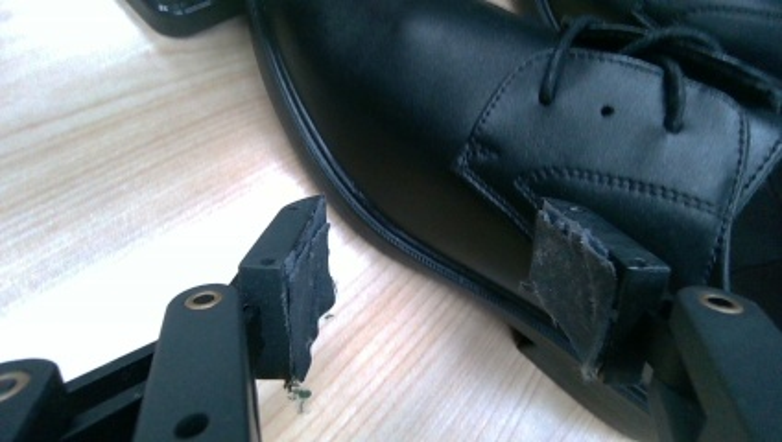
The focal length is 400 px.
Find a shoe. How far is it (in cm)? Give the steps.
Position in the image: (495, 133)
Edge pixels: (418, 260), (611, 25)
Size in the image = √((611 - 418)² + (260 - 25)²) = 304 px
Physical size ≈ 9.8 cm
Distance = focal length × physical size / size in the image = 400 × 9.8 / 304 = 12.9 cm
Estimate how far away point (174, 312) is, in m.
0.066
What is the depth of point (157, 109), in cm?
16.3
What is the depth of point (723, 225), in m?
0.100
